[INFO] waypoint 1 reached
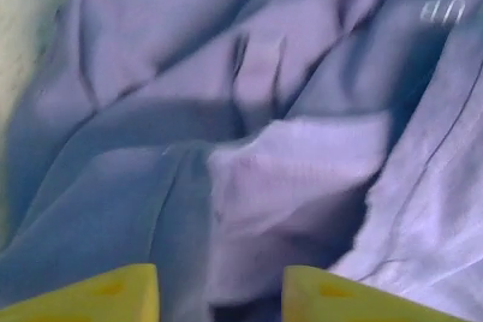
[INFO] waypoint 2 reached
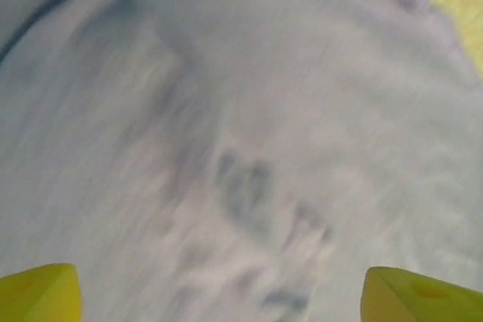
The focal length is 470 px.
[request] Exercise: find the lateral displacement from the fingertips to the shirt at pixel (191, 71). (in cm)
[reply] left by 1.3 cm
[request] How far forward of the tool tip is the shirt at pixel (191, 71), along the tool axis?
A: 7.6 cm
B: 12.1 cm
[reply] B
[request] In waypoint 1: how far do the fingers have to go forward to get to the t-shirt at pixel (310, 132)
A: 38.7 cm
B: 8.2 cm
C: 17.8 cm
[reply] B
